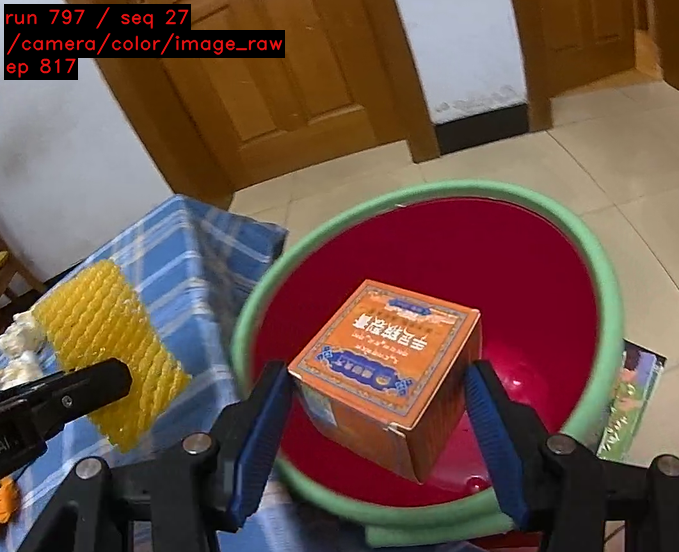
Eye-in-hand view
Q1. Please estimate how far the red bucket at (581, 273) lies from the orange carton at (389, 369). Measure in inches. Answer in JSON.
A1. {"value_in": 6.4}

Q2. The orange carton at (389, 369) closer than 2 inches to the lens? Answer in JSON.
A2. {"value": false}

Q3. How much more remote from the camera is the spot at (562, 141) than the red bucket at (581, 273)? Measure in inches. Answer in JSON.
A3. {"value_in": 36.9}

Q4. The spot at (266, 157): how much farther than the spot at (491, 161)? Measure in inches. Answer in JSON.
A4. {"value_in": 14.4}

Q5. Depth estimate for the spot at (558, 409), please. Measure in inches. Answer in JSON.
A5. {"value_in": 12.6}

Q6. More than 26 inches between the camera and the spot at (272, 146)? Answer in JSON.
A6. {"value": true}

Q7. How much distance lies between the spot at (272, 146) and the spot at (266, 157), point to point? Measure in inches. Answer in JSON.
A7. {"value_in": 2.3}

